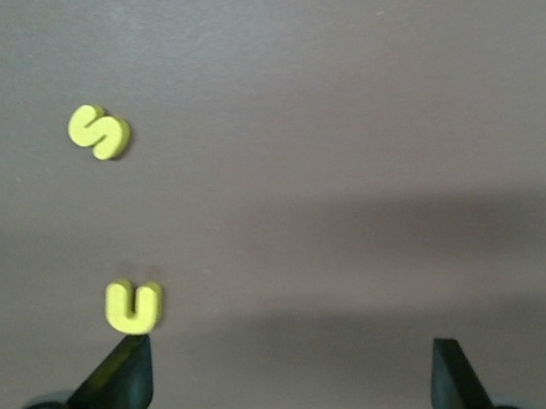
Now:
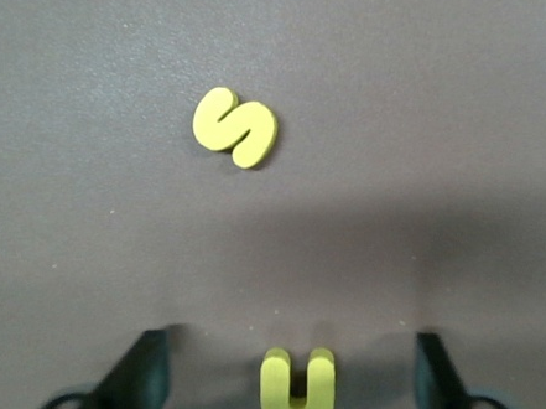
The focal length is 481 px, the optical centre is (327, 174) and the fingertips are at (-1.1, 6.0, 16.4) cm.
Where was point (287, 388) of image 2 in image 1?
[124, 305]
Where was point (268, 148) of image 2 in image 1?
[118, 147]
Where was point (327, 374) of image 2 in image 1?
[150, 296]
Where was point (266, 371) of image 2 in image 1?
[110, 293]
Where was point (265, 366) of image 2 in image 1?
[109, 290]
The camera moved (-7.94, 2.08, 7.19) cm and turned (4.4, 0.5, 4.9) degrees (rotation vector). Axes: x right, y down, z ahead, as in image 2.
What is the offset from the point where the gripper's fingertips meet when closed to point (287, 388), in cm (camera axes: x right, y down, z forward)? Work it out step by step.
Match in image 1: (124, 305)
Lens distortion: small
Without the rotation = (124, 305) rotated by (-4.4, -0.5, -4.9) degrees = (128, 364)
Shift in x = 128 - 287 = -159 px
Pixels from centre = 128 - 327 = -199 px
Depth = (focal length × move right - pixels from centre × move ahead) / shift = (481 × (-7.94) - (-199) × 7.19) / (-159) = (-3819.14 - (-1430.81)) / (-159) = -2388.33 / (-159) = 15.0 cm
Right of the camera = (x - centre x) × depth / focal length = (287 - 327) × 15.0 / 481 = -1.2 cm
Down from the camera = (y - centre y) × depth / focal length = (388 - 174) × 15.0 / 481 = 6.7 cm
From the fingertips = (right, down, depth) - fingertips = (-1.2, 6.7, 15.0) - (-1.1, 6.0, 16.4) = (-0.1, 0.7, -1.4) cm
If I closed now, would that point be between the fingertips? yes
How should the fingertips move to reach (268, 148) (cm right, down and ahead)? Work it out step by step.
Match in image 1: (118, 147)
Lens distortion: small
Without the rotation = (118, 147) rotated by (-4.4, -0.5, -4.9) degrees = (113, 202)
Shift in x = 113 - 268 = -155 px
Pixels from centre = 113 - 327 = -214 px
Depth = (focal length × move right - pixels from centre × move ahead) / shift = (481 × (-7.94) - (-214) × 7.19) / (-155) = (-3819.14 - (-1538.66)) / (-155) = -2280.48 / (-155) = 14.7 cm
Right of the camera = (x - centre x) × depth / focal length = (268 - 327) × 14.7 / 481 = -1.8 cm
Down from the camera = (y - centre y) × depth / focal length = (148 - 174) × 14.7 / 481 = -0.8 cm
From the fingertips = (right, down, depth) - fingertips = (-1.8, -0.8, 14.7) - (-1.1, 6.0, 16.4) = (-0.7, -6.8, -1.7) cm
If I closed now, would that point be between the fingertips? no
